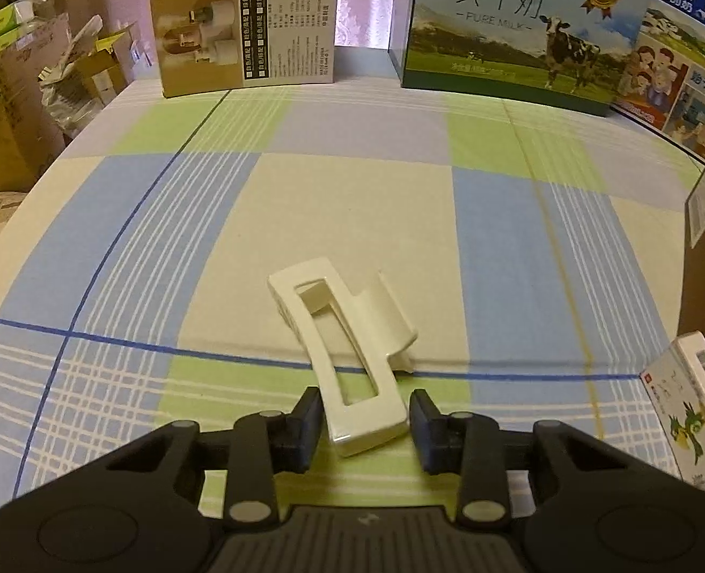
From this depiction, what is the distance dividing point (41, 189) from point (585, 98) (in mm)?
581

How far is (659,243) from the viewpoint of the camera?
25.7 cm

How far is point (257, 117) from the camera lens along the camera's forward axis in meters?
0.328

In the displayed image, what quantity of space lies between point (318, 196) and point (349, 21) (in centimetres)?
118.2

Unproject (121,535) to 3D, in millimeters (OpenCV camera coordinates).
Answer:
(-37, 39, 47)

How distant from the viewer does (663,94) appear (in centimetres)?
36.4

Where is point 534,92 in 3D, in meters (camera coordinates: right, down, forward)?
(0.203, -0.223, 0.382)

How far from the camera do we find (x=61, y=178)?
0.895ft

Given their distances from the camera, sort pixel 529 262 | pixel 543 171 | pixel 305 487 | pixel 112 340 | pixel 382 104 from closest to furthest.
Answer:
pixel 305 487, pixel 112 340, pixel 529 262, pixel 543 171, pixel 382 104

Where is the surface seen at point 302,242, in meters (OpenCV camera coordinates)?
(-0.029, -0.026, 0.233)

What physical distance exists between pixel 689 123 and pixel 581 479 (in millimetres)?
568

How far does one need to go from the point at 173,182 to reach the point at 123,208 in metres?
0.042

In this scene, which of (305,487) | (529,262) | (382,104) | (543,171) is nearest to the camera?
(305,487)

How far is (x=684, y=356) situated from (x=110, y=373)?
292mm

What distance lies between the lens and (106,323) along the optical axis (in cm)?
19.1

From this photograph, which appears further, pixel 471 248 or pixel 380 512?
pixel 471 248

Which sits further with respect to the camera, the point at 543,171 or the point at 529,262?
the point at 543,171

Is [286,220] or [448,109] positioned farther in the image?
[448,109]

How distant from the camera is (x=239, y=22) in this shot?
309 millimetres

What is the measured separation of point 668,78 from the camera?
1.131 feet

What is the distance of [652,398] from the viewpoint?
17.2 cm

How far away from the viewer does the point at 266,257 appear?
0.225m

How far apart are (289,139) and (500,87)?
0.803 feet
